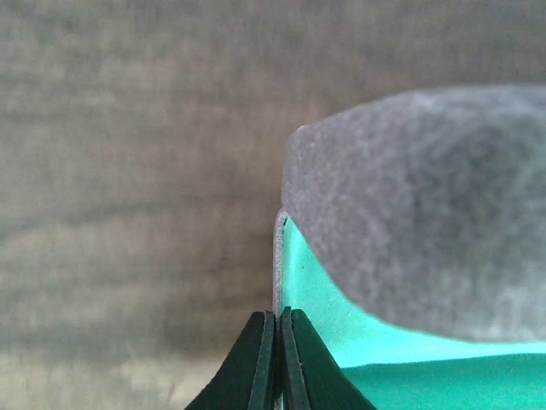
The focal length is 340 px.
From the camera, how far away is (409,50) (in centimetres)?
10.6

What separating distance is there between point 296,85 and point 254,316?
7.0 centimetres

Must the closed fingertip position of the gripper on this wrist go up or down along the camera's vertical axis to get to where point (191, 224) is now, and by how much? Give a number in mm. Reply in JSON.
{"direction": "up", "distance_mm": 30}

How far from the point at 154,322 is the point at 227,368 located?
53mm

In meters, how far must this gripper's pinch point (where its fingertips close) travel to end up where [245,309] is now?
0.02

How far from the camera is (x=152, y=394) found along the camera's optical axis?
10.6 cm

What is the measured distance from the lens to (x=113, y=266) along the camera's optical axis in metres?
0.10

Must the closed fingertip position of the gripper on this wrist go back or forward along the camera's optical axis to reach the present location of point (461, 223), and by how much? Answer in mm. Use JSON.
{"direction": "back", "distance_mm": 39}

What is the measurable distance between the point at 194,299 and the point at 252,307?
19 mm

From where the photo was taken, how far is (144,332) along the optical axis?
0.10 metres

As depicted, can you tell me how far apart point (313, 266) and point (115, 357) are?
0.07 metres

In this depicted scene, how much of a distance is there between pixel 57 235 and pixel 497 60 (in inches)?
5.93

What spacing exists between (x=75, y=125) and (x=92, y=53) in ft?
0.07

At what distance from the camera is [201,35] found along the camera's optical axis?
10.2 centimetres

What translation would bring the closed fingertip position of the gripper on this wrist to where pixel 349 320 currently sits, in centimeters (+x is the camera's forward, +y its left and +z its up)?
(1.2, -2.3, -0.1)

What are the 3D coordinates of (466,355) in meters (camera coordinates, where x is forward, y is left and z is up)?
(0.115, -0.066, -0.051)

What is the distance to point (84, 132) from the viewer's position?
0.10m

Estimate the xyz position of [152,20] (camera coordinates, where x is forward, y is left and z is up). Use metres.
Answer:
(0.101, 0.038, 0.057)

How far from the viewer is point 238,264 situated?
4.17 inches

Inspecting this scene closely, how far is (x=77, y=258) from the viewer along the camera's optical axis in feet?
0.34

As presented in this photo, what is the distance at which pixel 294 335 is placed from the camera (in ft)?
0.25

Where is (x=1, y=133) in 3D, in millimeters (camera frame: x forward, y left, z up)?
(100, 83, 22)
